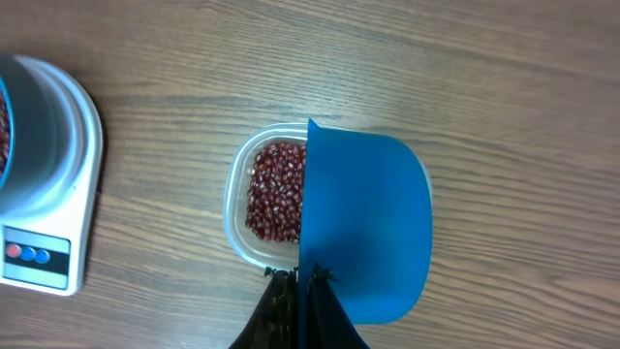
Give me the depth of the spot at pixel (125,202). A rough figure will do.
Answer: Close to 320 mm.
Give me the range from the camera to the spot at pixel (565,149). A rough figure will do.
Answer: 310 mm, roughly.
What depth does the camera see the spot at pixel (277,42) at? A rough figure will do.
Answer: Looks like 311 mm.
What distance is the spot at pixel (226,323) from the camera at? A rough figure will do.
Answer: Maybe 324 mm.
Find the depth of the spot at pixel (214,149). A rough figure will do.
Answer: The camera is 316 mm from the spot at pixel (214,149).
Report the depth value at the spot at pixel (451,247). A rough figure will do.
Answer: Its depth is about 316 mm.
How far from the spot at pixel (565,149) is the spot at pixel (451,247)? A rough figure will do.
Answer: About 148 mm.
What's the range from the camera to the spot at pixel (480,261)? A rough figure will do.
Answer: Its depth is about 316 mm.
